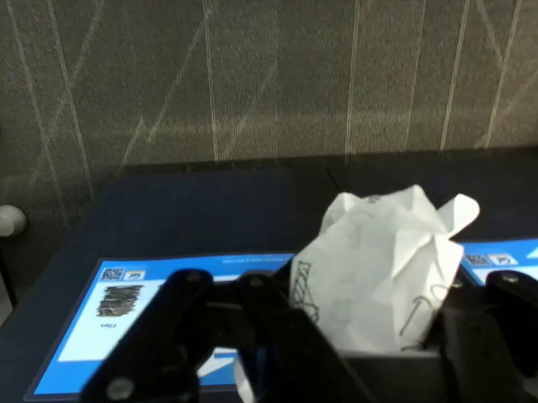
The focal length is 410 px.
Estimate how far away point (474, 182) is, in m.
0.78
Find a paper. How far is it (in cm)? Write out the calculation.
Pixel: (406, 258)
Endpoints: (319, 235), (445, 294)
Apparent span = √((445 − 319)² + (294 − 235)²) = 139 px
Physical span ≈ 4.1 cm
Depth = focal length × physical span ÷ apparent span = 410 × 4.1 ÷ 139 = 12.1 cm
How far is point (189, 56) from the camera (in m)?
0.86
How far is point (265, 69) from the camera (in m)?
0.87
